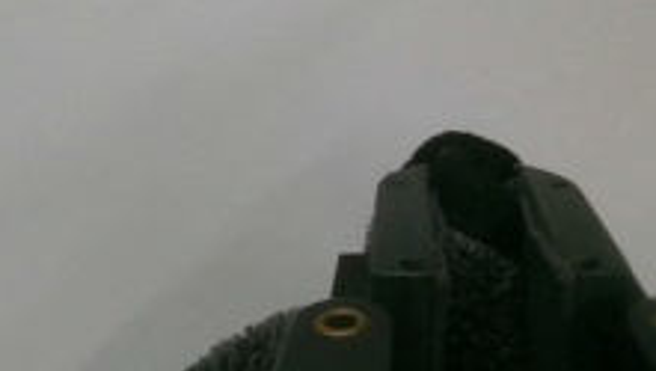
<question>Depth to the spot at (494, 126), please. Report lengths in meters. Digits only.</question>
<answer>0.188</answer>
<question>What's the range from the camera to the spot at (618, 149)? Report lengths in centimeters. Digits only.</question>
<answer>18.0</answer>
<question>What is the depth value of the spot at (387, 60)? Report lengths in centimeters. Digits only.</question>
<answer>20.4</answer>
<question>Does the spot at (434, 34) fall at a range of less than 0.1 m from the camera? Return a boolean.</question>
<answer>false</answer>
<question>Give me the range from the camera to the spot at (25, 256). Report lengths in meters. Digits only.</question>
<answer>0.184</answer>
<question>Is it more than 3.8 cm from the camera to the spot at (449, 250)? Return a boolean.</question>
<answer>true</answer>
